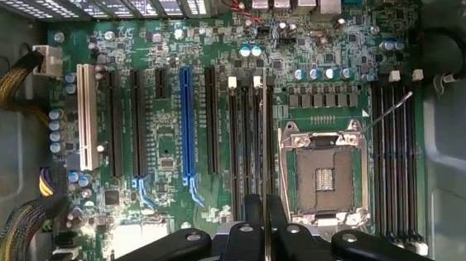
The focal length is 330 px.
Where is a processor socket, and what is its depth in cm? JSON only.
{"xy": [320, 176], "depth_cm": 28.1}
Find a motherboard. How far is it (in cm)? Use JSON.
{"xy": [180, 43], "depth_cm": 27.8}
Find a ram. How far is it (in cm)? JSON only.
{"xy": [257, 135], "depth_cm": 27.8}
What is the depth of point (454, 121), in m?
0.253
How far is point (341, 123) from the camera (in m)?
0.283
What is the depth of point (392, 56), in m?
0.285
